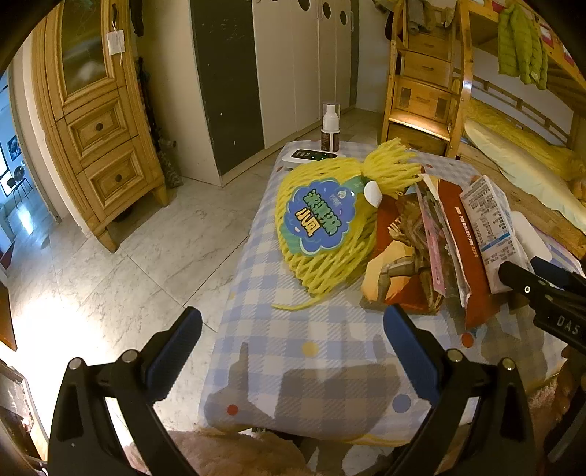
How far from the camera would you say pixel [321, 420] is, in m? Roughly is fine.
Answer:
0.12m
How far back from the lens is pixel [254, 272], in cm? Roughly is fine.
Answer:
21cm
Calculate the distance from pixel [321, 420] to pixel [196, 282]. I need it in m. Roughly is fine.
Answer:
0.70m
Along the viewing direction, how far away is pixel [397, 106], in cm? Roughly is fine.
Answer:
126cm
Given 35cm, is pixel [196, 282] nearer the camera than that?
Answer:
no
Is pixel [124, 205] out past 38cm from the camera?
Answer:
yes
